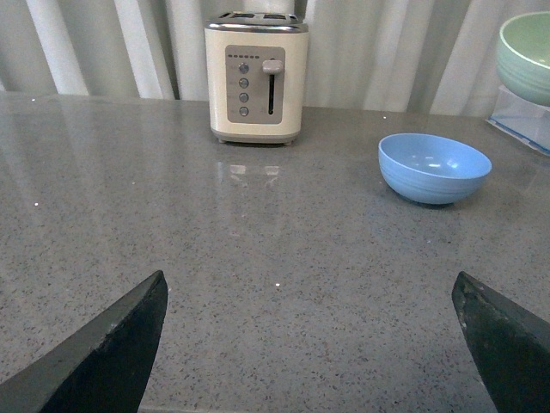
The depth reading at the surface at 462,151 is 17.5 in.
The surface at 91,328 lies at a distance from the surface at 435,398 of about 8.8 in.
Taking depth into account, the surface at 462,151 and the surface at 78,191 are 19.5 in apart.
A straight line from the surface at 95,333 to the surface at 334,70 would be 30.2 in long.
